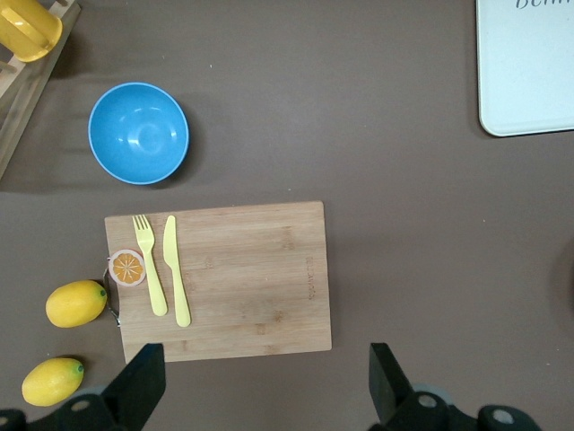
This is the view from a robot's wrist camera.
Along the gripper frame's vertical axis, how far is the yellow knife @ (x=170, y=237) from where the gripper points, in centimeters? Digits only. Positive means up.

0.4

hmm, the yellow knife @ (x=170, y=237)... left of my hand or right?

left

How much space is there between your fingertips and the orange @ (x=126, y=267), in centimeters? Digits only.

43.3

how far left or right do the fingers have to go to be in line with the cutting board @ (x=254, y=260)
Give it in centimeters. Digits only. Use signs: + is right.

-4.4

